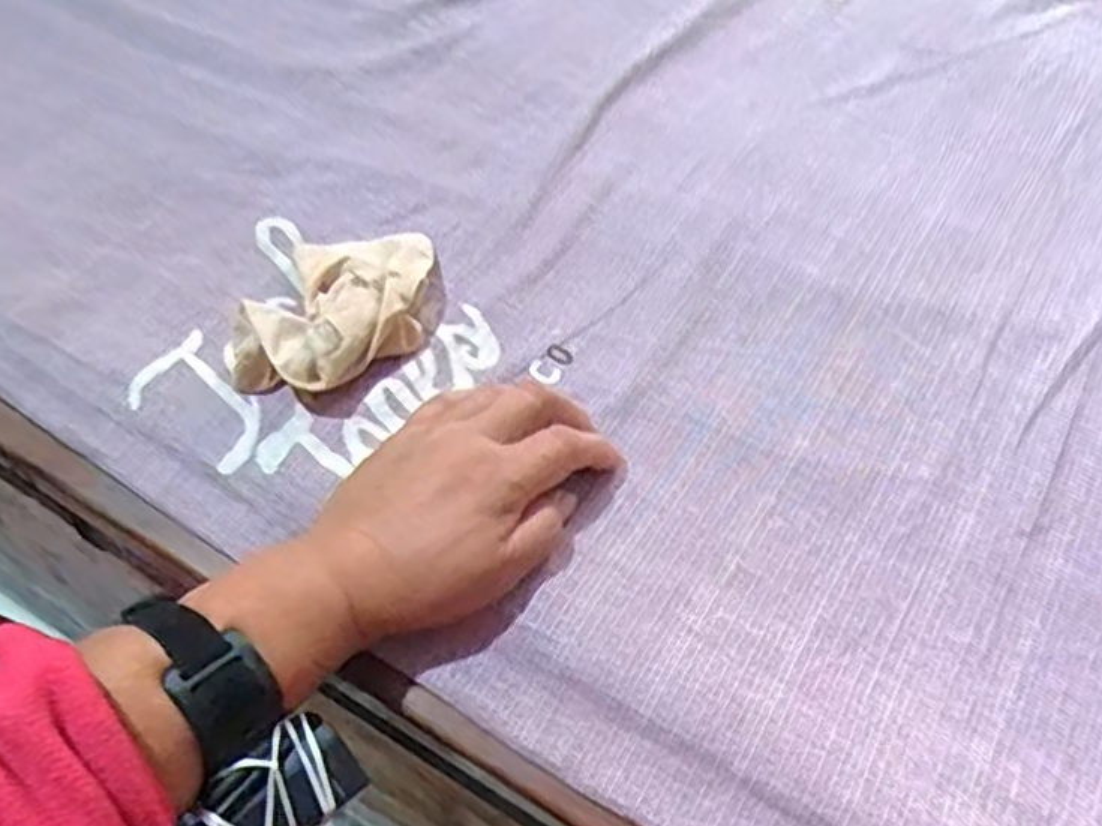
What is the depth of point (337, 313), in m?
0.476
